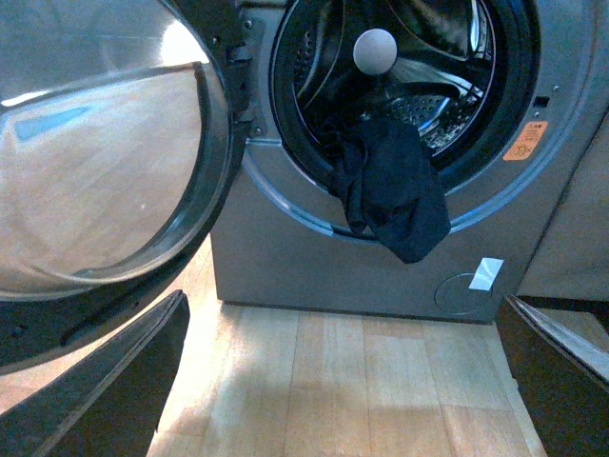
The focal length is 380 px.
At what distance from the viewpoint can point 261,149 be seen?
60.7 centimetres

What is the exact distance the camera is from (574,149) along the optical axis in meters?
0.58

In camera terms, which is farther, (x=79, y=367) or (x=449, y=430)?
(x=449, y=430)

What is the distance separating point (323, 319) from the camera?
818 millimetres

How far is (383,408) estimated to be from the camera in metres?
0.67

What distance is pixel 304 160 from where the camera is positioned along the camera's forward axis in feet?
2.11

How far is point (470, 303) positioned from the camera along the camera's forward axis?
77.2 cm

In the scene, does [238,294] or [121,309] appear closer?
[121,309]

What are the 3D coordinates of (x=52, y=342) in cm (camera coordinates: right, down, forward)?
(-21.8, 9.4, 32.6)

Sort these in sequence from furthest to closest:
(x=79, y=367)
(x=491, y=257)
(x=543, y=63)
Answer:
(x=491, y=257)
(x=543, y=63)
(x=79, y=367)

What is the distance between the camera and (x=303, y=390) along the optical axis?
69.0cm

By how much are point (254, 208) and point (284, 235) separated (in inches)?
3.08

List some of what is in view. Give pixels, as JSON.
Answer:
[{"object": "washing machine", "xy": [285, 258]}]

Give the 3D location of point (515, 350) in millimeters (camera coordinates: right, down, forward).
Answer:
(51, 28, 91)

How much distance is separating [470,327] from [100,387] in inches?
34.17

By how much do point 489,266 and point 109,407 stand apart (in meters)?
0.75

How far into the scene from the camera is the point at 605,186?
59.5 cm

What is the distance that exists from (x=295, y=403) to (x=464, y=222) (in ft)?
1.45
